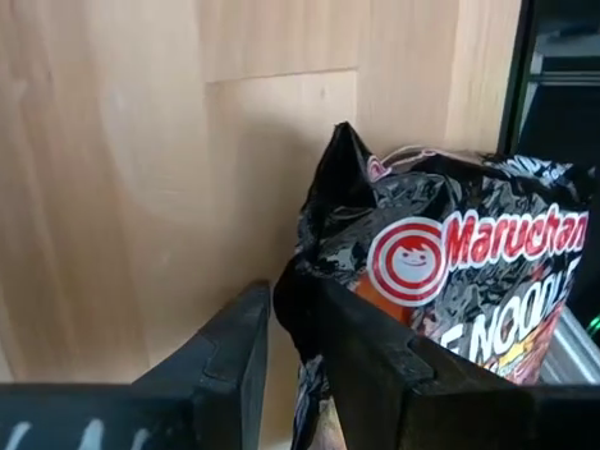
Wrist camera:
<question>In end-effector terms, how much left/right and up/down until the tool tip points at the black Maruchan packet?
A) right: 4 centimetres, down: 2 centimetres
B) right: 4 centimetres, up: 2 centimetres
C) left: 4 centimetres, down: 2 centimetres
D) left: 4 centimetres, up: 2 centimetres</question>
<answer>B)</answer>
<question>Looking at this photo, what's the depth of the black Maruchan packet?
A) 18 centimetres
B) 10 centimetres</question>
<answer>B)</answer>
